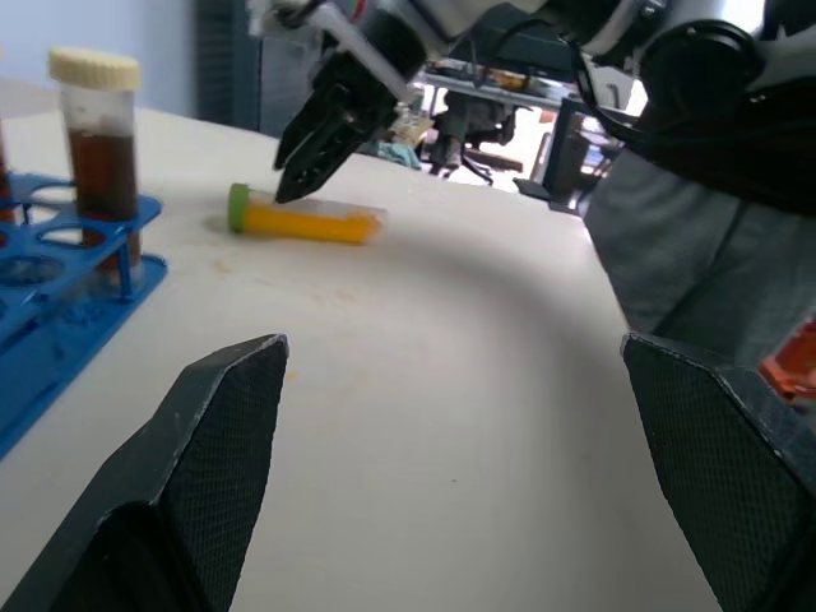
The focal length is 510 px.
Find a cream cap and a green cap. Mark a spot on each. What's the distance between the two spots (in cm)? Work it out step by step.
Cream cap: at (89, 69), depth ≈ 21.1 cm
Green cap: at (239, 191), depth ≈ 35.7 cm
Offset across the image ≈ 2.3 cm
Depth offset = 35.7 - 21.1 = 14.6 cm
Straight-line distance = √(offset across the image² + depth offset²) = √(2.3² + 14.6²) = 14.8 cm
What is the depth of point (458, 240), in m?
0.44
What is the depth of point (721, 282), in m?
0.71
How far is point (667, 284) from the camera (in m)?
0.74
